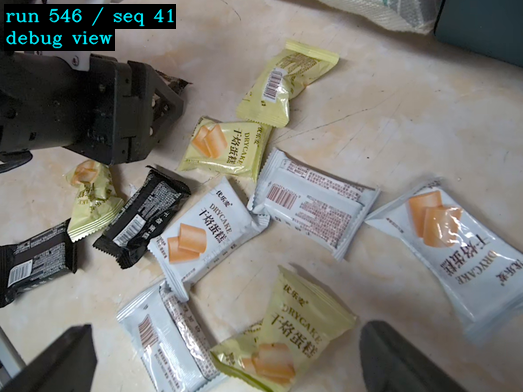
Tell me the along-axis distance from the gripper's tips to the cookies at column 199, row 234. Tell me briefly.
Looks like 12.4 cm.
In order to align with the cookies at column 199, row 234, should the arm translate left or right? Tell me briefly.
For the cookies at column 199, row 234, it's left.
